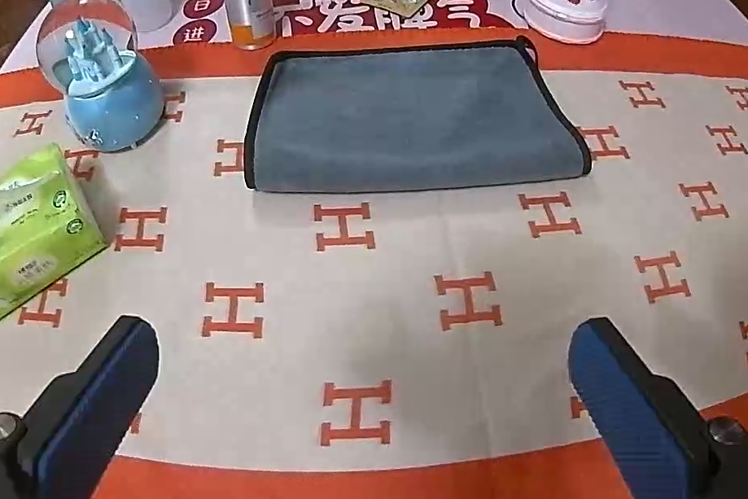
Compared with the green tissue pack, does the blue snow globe have more room between it and the photo's bottom edge?
Answer: yes
Is the right half of the image free of the blue snow globe?
Answer: yes
To centre the green tissue pack, which direction would be productive to pan, left or right?
Answer: left
